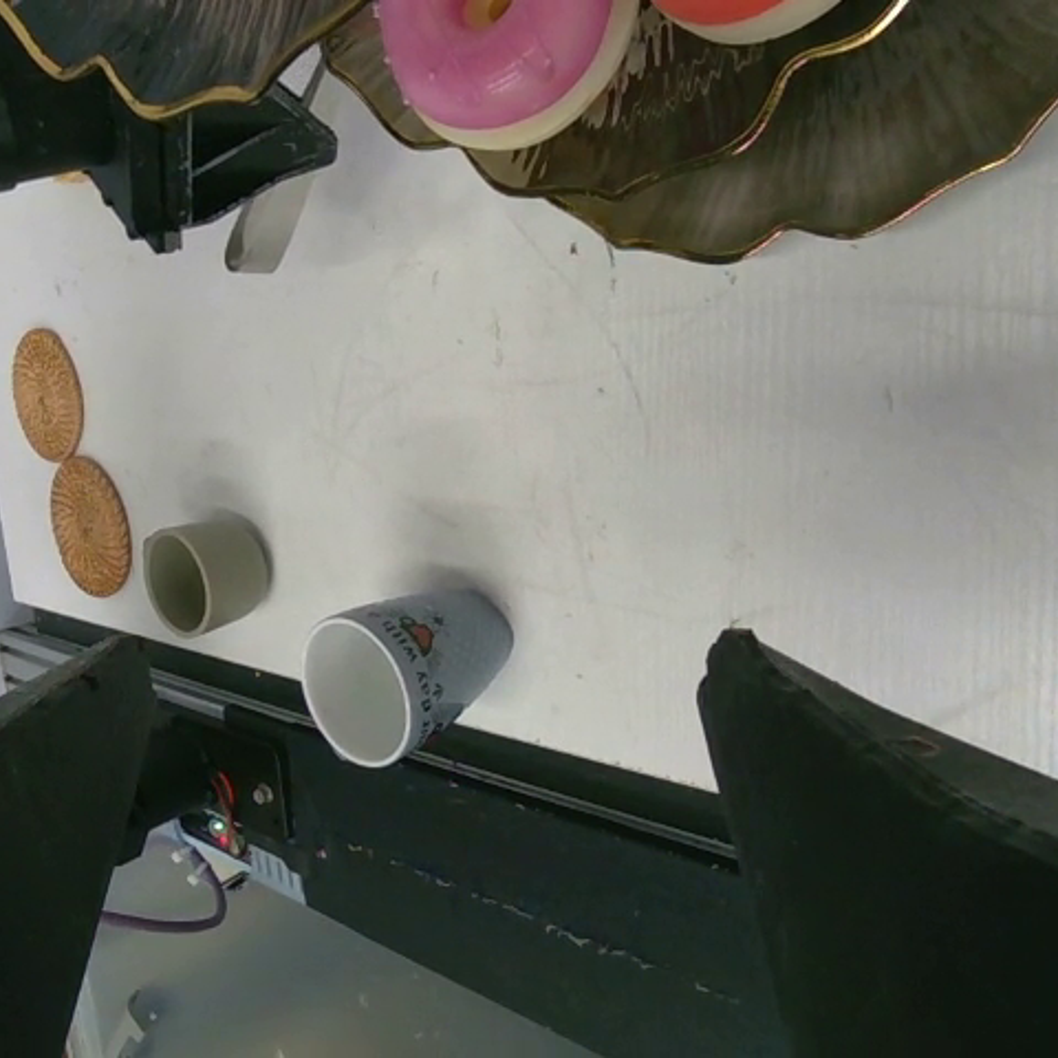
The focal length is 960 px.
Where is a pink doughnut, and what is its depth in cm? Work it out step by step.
Location: (505, 65)
Edge pixels: (395, 74), (613, 74)
Size in the image = 613 − 395 = 218 px
True size ≈ 5.5 cm
Distance = focal length × true size ÷ size in the image = 960 × 5.5 ÷ 218 = 24.2 cm
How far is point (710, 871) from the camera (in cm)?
42.2
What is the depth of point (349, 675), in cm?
42.8
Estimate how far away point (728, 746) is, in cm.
13.6
